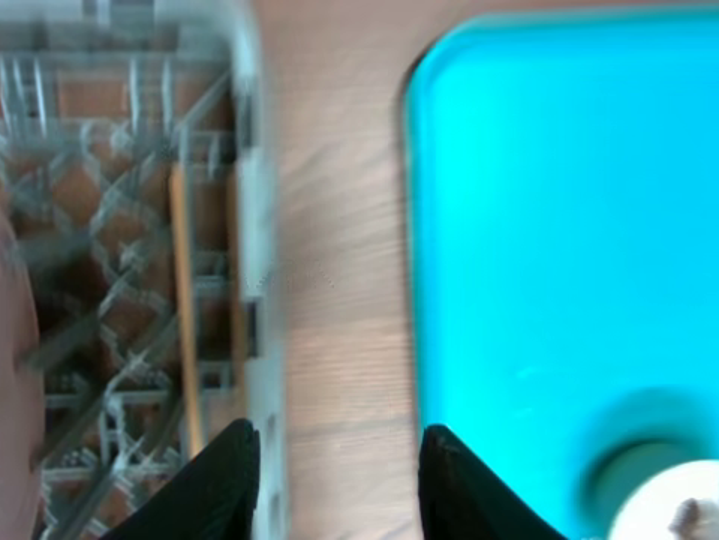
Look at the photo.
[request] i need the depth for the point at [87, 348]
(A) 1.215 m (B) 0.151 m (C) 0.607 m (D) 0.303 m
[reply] D
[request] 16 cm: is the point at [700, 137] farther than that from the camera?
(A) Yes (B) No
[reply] A
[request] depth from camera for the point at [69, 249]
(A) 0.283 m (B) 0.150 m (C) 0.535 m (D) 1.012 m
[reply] A
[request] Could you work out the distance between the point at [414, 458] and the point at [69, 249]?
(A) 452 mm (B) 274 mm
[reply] B
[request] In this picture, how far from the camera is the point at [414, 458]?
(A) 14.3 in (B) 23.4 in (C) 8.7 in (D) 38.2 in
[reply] A
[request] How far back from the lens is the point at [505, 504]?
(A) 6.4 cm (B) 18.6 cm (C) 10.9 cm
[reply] A
